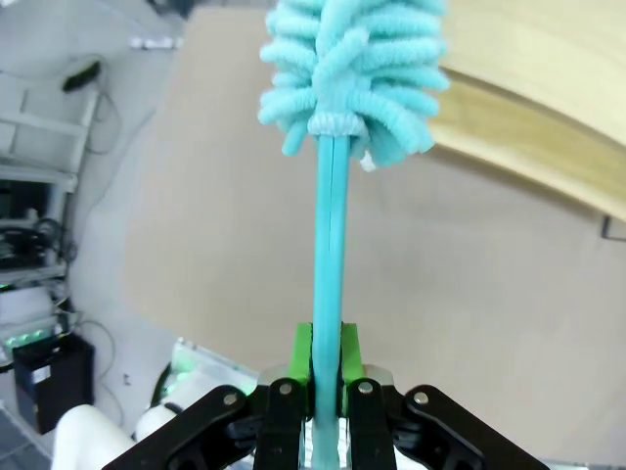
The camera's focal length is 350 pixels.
Operator: If you stretched a string from the point at (538, 191) straight to the point at (284, 345), how long would it be (centimetres)? Reply in plain English.
Robot: The Euclidean distance from the point at (538, 191) to the point at (284, 345) measures 47 centimetres.
Operator: i need the depth for the point at (109, 134)
I need it in centimetres. Reply in plain English.
Robot: From the viewpoint of this photo, the point at (109, 134) is 167 centimetres away.
Operator: Say whether the point at (284, 345) is located less than 100 centimetres from the camera that shot this. (yes/no)
Robot: yes
Operator: Please compute the straight-line distance between the point at (590, 364) and the point at (177, 118). I need it in centimetres. Reply in plain English.
Robot: The direct distance between the point at (590, 364) and the point at (177, 118) works out to 84 centimetres.
